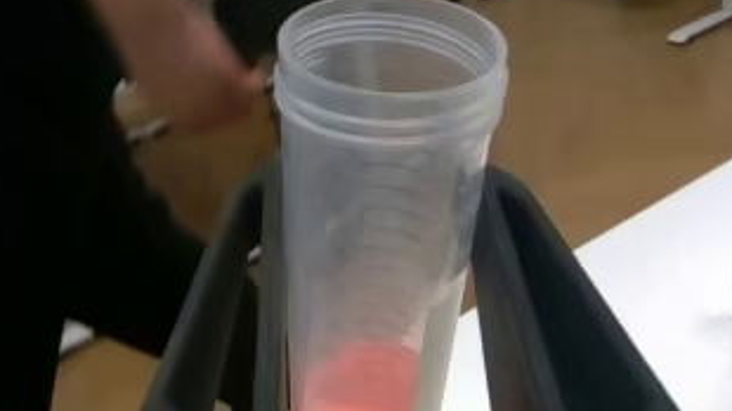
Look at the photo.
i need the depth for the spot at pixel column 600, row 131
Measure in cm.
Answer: 206.8 cm
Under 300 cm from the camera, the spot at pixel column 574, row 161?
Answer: yep
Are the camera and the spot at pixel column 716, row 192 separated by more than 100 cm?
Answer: nope
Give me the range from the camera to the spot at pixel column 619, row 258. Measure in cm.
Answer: 45.8 cm
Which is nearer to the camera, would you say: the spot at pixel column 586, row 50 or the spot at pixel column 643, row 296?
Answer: the spot at pixel column 643, row 296
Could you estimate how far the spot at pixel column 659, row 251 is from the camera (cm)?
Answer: 45.9 cm
